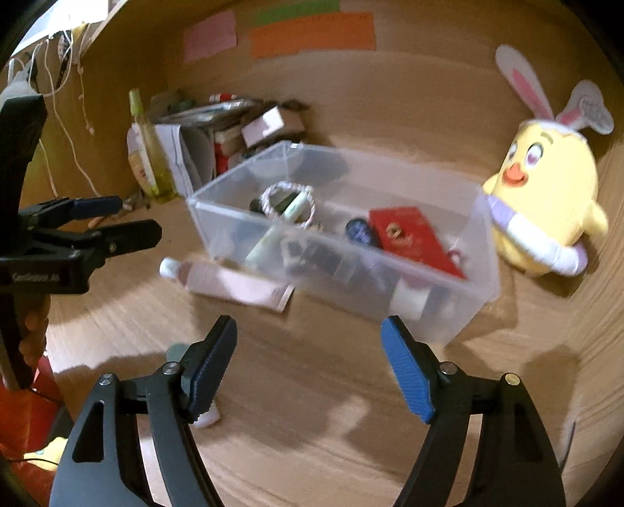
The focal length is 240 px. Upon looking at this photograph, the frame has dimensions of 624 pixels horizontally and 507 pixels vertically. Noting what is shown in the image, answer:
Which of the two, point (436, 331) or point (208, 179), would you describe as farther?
point (208, 179)

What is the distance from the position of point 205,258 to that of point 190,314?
3.03 inches

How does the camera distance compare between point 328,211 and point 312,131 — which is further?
point 312,131

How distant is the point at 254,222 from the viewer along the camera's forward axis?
0.175 m

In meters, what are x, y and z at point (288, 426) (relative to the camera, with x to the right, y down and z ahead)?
(-0.012, 0.112, 0.132)

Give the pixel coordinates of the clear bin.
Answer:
[343,269]

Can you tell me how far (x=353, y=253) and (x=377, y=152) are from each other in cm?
26.4

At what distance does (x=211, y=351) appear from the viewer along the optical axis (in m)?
0.080

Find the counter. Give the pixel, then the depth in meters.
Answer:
(332, 410), 0.139 meters

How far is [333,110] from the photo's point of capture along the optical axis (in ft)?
1.058

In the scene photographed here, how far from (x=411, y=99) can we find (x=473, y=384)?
0.342 m

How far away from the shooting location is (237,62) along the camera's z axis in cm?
31.3

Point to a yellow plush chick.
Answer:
(546, 203)

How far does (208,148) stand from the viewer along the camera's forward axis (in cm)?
32.5

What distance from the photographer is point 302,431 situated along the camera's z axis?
130 millimetres

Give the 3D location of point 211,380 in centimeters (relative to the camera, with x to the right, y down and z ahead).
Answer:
(-3.5, 4.4, 7.4)

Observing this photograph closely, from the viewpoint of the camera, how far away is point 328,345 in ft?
0.579

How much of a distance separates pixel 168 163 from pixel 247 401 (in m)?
0.379

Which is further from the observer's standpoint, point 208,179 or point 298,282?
point 208,179

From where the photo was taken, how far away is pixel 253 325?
19.3 cm
